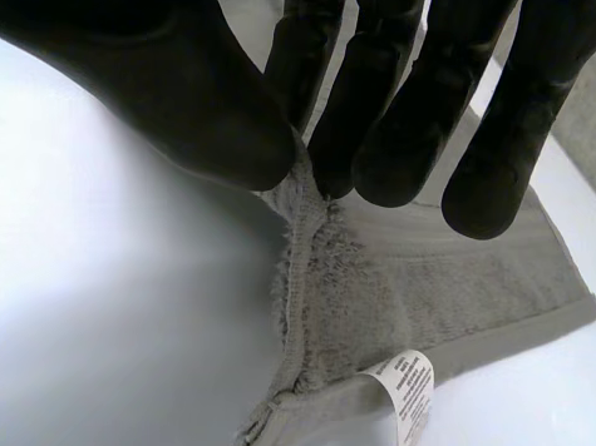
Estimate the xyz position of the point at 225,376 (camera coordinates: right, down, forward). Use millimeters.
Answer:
(-29, 62, 200)

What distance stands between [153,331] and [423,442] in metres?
0.140

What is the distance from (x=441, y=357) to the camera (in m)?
0.266

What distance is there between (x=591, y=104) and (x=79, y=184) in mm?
593

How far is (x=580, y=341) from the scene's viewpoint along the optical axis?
0.365m

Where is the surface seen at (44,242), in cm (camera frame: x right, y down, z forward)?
(-9.9, 0.8, 19.8)

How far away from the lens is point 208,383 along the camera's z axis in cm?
19.5

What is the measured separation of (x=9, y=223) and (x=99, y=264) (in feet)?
0.121

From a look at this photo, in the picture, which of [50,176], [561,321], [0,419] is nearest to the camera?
[0,419]

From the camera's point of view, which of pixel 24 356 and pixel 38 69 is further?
pixel 38 69

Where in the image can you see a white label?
(409, 406)

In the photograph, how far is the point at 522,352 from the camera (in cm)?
31.0

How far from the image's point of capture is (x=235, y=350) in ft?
0.681

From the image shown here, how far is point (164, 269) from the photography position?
0.696ft

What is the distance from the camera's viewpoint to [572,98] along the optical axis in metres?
0.599

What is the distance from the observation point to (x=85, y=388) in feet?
0.576

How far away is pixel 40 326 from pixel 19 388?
2.2 cm

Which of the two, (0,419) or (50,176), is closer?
(0,419)
